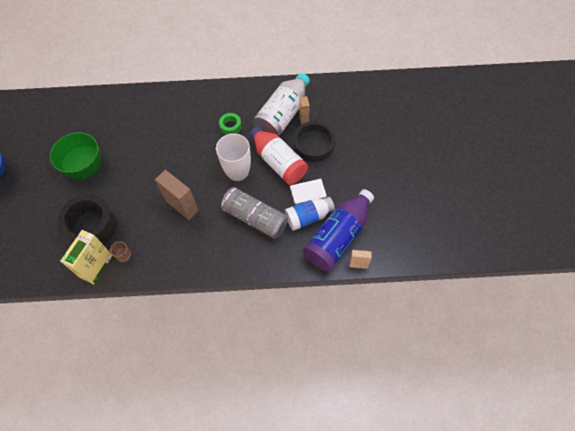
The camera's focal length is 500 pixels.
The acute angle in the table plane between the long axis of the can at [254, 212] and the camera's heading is 56 degrees.
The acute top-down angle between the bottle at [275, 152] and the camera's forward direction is 38 degrees.
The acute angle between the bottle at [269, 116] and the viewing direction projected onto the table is 34 degrees.
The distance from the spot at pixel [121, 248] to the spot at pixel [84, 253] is 10.4 cm.
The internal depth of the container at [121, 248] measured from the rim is 2.7 cm.
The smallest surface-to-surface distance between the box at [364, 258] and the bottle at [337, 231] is 1.4 cm.
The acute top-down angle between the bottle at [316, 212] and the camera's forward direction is 70 degrees.
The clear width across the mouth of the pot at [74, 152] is 9.9 cm.
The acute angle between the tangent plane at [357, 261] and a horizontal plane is 90 degrees.
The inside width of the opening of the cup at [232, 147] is 6.5 cm.
